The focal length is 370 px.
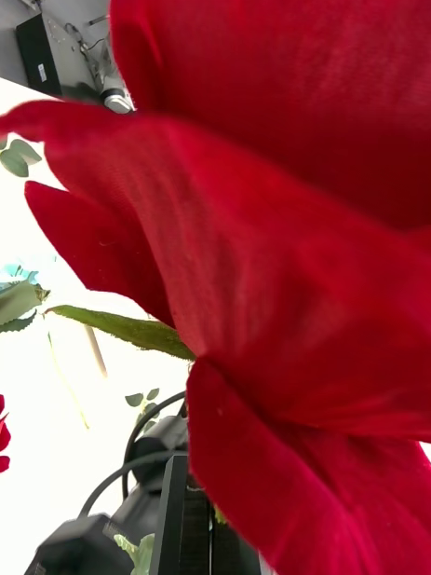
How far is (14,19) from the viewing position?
1814 mm

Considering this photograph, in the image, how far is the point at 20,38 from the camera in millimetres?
1803

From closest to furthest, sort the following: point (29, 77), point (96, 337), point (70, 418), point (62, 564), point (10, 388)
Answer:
point (62, 564) → point (10, 388) → point (70, 418) → point (96, 337) → point (29, 77)

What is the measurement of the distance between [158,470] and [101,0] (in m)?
3.51

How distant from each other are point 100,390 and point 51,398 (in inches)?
4.49

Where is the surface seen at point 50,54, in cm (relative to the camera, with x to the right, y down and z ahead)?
(-81.7, -115.6, 177.2)

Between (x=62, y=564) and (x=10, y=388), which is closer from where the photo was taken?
(x=62, y=564)

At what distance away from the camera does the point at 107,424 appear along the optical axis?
2.008 ft

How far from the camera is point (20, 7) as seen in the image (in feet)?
6.15

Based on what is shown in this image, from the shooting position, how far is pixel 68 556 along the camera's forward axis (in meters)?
0.16

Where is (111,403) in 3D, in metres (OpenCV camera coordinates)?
(-0.183, 0.202, 0.638)

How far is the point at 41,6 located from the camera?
197.4 centimetres

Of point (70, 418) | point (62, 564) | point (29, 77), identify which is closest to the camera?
point (62, 564)

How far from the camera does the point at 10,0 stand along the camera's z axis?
1.82 metres

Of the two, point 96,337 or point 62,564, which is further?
point 96,337

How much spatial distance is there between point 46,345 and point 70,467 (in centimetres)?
17.5

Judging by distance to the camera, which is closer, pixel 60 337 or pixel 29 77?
pixel 60 337

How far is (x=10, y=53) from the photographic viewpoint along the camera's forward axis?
5.645 ft

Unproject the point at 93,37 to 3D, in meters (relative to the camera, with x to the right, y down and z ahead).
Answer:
(-0.848, -1.738, 2.486)

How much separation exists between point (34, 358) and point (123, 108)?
78.43 inches

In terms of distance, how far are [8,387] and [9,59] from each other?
190.3 cm

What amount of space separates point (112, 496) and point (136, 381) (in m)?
0.21

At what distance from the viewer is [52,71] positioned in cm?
176.5
